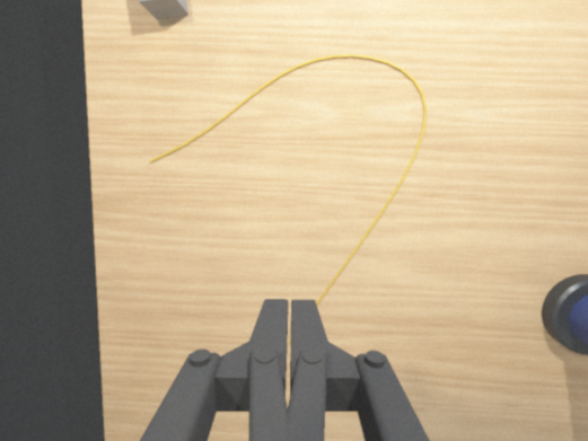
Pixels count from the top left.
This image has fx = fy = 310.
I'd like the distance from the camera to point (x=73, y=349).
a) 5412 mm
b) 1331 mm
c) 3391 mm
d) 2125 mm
b)
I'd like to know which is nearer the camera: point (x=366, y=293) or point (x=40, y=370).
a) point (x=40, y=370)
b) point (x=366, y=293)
b)
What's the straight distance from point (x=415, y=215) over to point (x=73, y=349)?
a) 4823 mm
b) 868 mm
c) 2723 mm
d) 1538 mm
d)
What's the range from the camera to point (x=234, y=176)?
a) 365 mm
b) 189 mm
a)
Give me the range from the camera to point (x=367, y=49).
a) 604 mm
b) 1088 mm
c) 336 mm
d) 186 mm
c)
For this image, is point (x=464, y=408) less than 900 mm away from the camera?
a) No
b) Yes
b)
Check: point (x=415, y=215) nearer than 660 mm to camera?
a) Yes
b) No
a)
